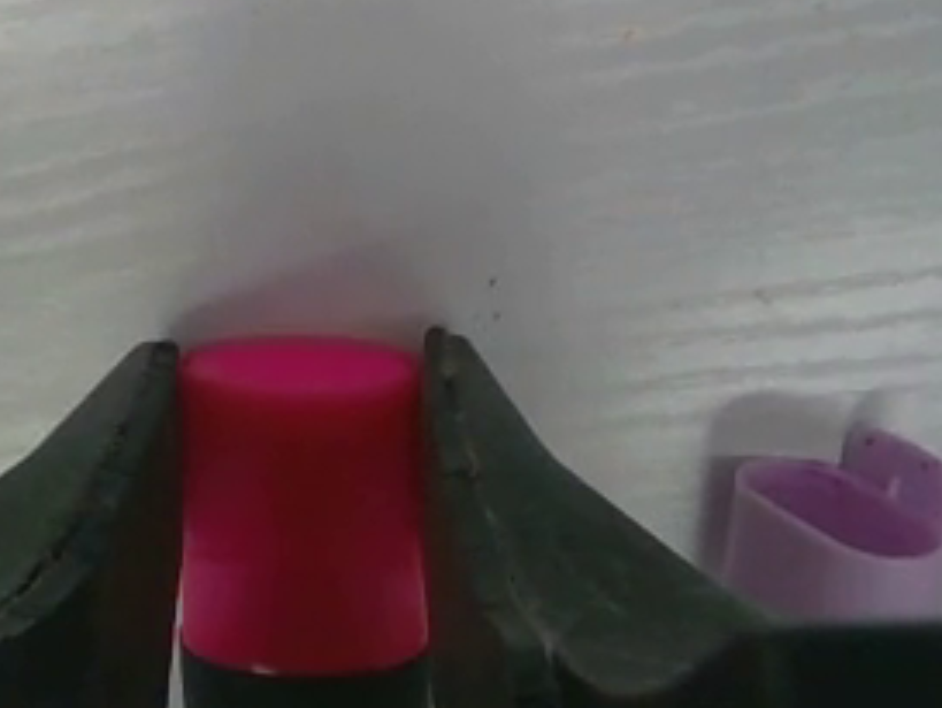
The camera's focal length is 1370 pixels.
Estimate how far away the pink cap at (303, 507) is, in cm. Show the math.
Actual size ≈ 3.5 cm
Edges: (301, 339), (305, 674)
Size in the image = sqrt((305 - 301)^2 + (674 - 339)^2) = 335 px
Distance from the camera = focal length * actual size / size in the image = 1370 * 3.5 / 335 = 14.3 cm
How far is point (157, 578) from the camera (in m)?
0.11
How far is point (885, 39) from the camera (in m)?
0.14
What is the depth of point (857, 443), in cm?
15.0
